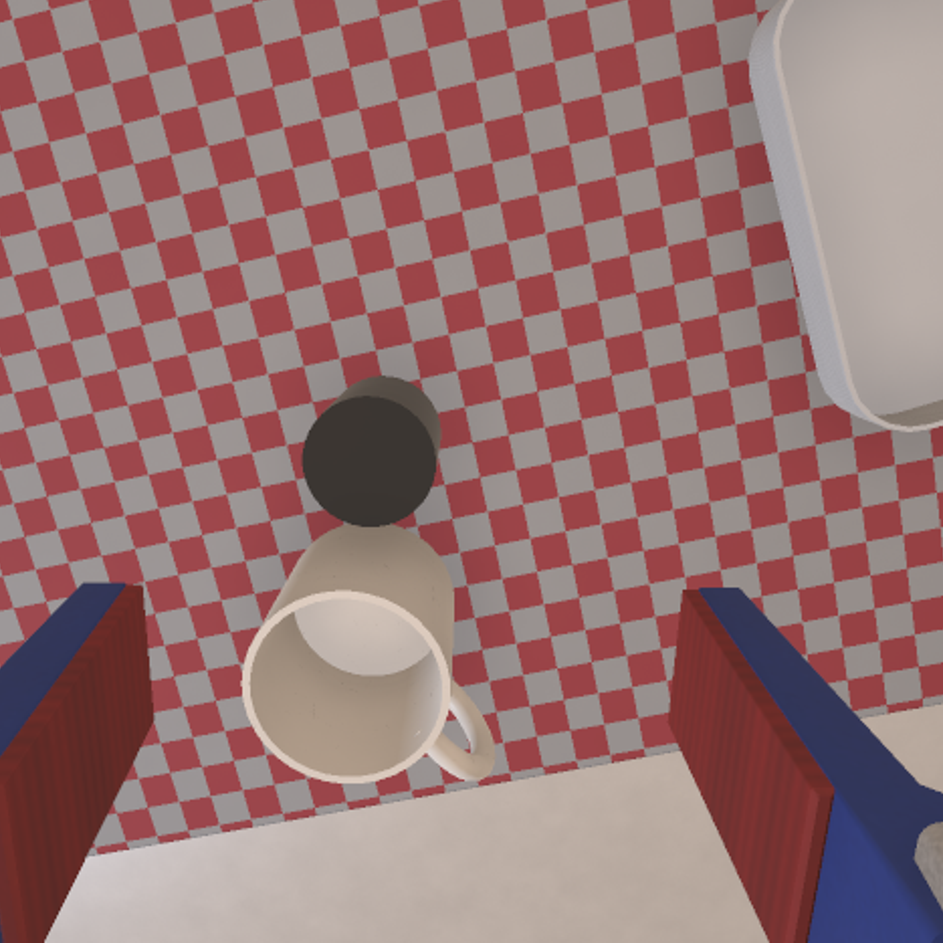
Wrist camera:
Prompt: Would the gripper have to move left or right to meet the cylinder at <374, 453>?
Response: Left.

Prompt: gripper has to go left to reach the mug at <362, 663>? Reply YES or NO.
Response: YES.

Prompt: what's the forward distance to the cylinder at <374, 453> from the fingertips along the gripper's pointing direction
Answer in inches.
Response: 8.8 inches.

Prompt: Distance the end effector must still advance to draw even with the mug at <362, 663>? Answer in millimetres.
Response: 271 millimetres.

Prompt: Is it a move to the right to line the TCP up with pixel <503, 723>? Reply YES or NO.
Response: YES.

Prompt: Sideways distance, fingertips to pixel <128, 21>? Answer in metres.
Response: 0.115 metres to the left.

